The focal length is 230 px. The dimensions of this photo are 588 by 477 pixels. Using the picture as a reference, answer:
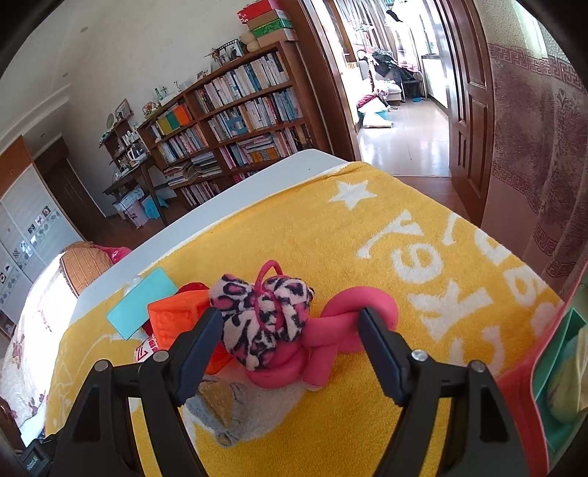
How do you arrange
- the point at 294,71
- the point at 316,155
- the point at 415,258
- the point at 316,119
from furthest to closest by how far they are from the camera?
1. the point at 316,119
2. the point at 294,71
3. the point at 316,155
4. the point at 415,258

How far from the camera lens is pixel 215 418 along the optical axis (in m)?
0.099

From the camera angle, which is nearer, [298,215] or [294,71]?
[298,215]

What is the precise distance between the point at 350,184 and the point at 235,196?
0.237 metres

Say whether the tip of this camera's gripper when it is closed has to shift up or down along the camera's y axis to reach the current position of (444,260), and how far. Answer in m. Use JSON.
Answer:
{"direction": "up", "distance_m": 0.028}

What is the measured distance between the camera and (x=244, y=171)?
1.661m

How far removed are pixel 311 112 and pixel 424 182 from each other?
0.932 metres

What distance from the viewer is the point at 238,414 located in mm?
109

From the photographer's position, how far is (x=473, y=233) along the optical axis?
0.163 m

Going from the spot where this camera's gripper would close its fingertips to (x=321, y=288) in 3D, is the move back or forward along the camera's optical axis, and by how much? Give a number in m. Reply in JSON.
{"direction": "forward", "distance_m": 0.063}

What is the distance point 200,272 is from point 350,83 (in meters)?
3.145

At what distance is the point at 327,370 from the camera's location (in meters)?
0.127

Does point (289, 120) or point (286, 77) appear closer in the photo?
point (286, 77)

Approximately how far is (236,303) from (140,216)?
10.474 ft

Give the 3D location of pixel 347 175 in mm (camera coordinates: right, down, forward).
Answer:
(83, -108, 307)

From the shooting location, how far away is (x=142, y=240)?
7.480 feet

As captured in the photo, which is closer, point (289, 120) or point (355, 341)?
point (355, 341)

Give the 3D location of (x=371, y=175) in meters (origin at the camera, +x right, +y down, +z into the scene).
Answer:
(0.116, -0.105, 0.292)

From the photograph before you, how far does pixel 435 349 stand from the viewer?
4.56 inches

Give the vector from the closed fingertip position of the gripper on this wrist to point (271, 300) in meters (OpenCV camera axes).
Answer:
(-0.012, -0.006, 0.005)

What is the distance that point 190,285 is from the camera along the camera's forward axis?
0.675 ft

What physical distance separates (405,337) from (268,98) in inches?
57.72

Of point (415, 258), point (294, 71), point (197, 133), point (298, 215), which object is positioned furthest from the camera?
point (197, 133)

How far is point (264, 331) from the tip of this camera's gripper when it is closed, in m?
0.021

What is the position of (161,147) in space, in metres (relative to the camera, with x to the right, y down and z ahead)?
(-1.236, -1.000, 1.768)

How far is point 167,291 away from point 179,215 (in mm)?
2356

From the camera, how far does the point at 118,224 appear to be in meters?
3.264
